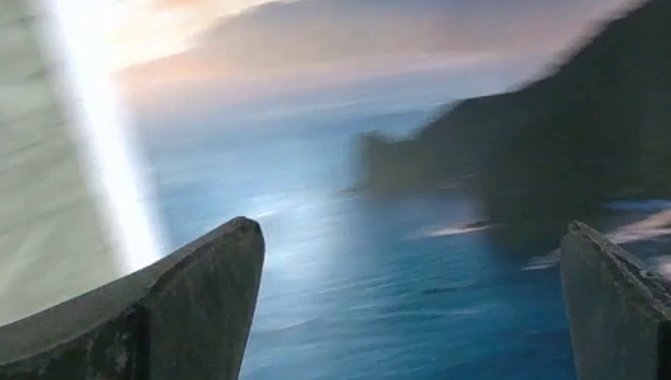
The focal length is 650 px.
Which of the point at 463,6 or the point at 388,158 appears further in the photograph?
the point at 388,158

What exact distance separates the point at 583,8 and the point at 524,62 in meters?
0.03

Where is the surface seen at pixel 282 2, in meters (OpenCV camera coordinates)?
(-0.020, -0.075, 0.260)

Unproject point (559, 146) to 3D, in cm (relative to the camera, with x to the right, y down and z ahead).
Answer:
(10.3, -2.0, 28.6)

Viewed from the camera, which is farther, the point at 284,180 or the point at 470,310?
the point at 470,310

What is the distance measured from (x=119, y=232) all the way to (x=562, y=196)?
0.20 metres

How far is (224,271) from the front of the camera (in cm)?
12.8

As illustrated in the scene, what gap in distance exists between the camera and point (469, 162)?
0.943 ft

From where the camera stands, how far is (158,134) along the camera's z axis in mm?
279

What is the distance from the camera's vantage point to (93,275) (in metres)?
0.30

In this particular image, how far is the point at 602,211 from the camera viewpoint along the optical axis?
300 millimetres

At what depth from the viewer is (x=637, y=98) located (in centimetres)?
27.8

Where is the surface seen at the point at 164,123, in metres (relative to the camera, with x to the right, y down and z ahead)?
(-0.069, -0.027, 0.278)

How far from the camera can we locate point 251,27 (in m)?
0.26

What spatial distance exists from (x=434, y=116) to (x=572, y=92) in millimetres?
64

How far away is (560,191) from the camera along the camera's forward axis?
0.29 m

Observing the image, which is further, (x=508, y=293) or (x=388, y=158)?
(x=508, y=293)

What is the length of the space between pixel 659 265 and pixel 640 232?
24mm

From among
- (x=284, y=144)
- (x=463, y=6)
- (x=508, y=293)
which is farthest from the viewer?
(x=508, y=293)

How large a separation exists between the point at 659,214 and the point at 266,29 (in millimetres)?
206

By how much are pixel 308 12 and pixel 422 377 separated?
0.19 meters

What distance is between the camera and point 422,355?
1.070 ft

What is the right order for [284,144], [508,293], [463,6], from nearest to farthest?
[463,6] → [284,144] → [508,293]
